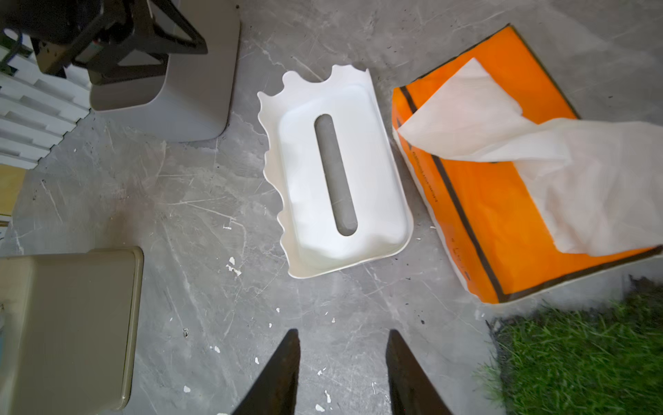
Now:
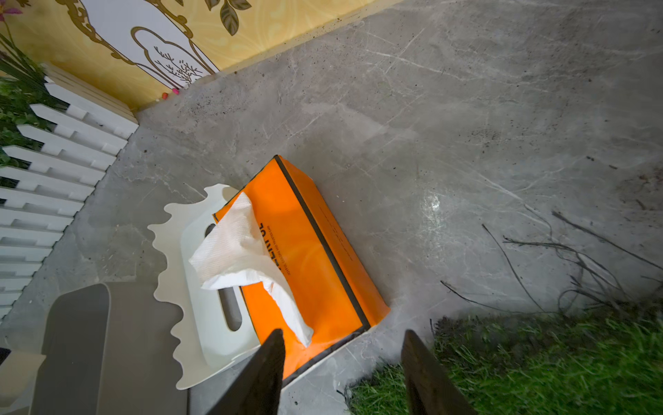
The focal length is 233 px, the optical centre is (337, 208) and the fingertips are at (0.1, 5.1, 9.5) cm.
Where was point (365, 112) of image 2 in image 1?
[580, 19]
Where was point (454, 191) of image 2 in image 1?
out of view
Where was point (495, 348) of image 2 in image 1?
out of view
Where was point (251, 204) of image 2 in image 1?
[489, 75]
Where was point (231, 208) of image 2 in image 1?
[455, 76]
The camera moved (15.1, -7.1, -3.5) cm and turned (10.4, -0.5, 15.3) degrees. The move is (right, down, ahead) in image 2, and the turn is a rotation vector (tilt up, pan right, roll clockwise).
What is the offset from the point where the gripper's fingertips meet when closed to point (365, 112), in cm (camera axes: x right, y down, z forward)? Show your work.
Same point in image 1: (580, 19)
Lens distortion: small
With the camera's turn undone = (580, 19) rotated by (-10.4, 0.5, -15.3) degrees = (505, 32)
Disparity in x = 505 - 365 = 140 px
Pixels from centre = 505 - 337 = 168 px
Depth = (focal length * move right - pixels from centre * move ahead) / disparity = (233 * 15.1 - 168 * (-3.5)) / 140 = (3518.3 - (-588)) / 140 = 4106.3 / 140 = 29.3 cm
Right of the camera ~ 3.5 cm
Down from the camera ~ -11.2 cm
Offset = (right, down, depth) - fingertips = (3.5, -11.2, 29.3) - (0.1, 5.1, 9.5) = (3.4, -16.3, 19.8) cm
Between the fingers? no
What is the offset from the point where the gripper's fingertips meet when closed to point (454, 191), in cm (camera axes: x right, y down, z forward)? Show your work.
Same point in image 1: out of view, so can't triangulate
Estimated depth ~ 22.5 cm
Right of the camera = (x - centre x) * depth / focal length = (454 - 337) * 22.5 / 233 = 11.3 cm
Down from the camera = (y - centre y) * depth / focal length = (191 - 208) * 22.5 / 233 = -1.6 cm
Offset = (right, down, depth) - fingertips = (11.3, -1.6, 22.5) - (0.1, 5.1, 9.5) = (11.2, -6.7, 13.0) cm
Between the fingers? no
